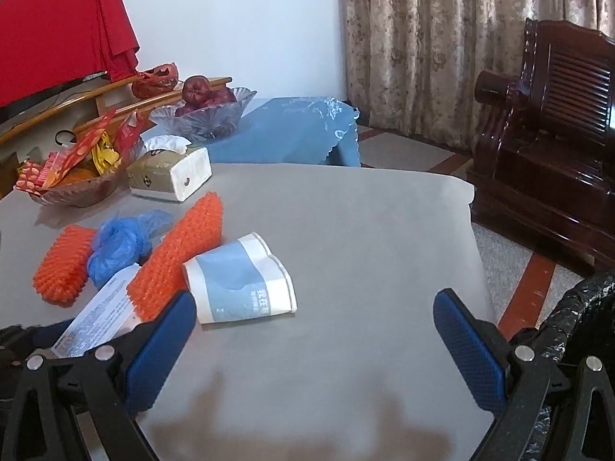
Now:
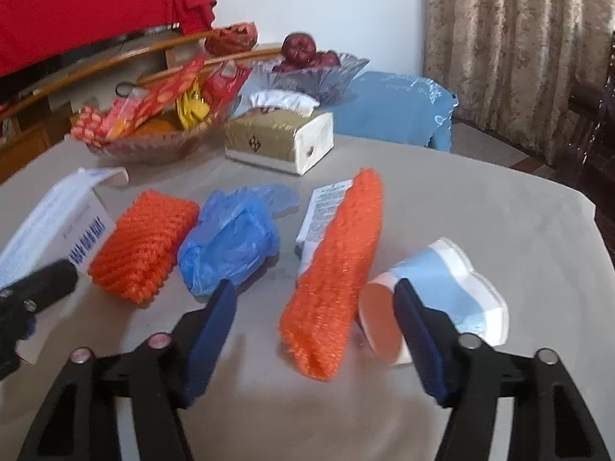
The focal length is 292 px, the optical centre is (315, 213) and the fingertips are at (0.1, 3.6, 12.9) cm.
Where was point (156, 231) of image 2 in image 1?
[73, 251]
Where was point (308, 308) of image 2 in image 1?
[142, 282]
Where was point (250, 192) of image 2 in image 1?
[133, 217]
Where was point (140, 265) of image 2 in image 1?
[63, 274]
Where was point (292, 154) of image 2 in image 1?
[171, 186]
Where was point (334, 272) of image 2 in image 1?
[163, 261]
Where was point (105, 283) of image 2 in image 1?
[43, 291]
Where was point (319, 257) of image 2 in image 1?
[156, 253]
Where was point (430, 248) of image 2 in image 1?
[238, 240]
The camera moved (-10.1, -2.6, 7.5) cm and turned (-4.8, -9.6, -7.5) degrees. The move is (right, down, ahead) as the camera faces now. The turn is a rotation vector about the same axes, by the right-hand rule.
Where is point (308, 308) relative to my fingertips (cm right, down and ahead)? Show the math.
In image 1: (142, 282)
Lens distortion: too large to triangulate
Depth ≈ 13.9 cm
Right of the camera ≈ -0.3 cm
Down from the camera ≈ 4.7 cm
From the fingertips = (right, down, depth) - fingertips = (-0.3, 4.7, 13.9) - (0.1, 3.6, 12.9) = (-0.4, 1.1, 1.0) cm
Between the fingers? maybe
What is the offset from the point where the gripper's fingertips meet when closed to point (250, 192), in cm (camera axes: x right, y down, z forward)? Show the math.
In image 1: (133, 217)
Lens distortion: too large to triangulate
Depth ≈ 21.1 cm
Right of the camera = (x - centre x) × depth / focal length = (250 - 315) × 21.1 / 292 = -4.7 cm
Down from the camera = (y - centre y) × depth / focal length = (192 - 213) × 21.1 / 292 = -1.5 cm
From the fingertips = (right, down, depth) - fingertips = (-4.7, -1.5, 21.1) - (0.1, 3.6, 12.9) = (-4.8, -5.1, 8.2) cm
Between the fingers? no
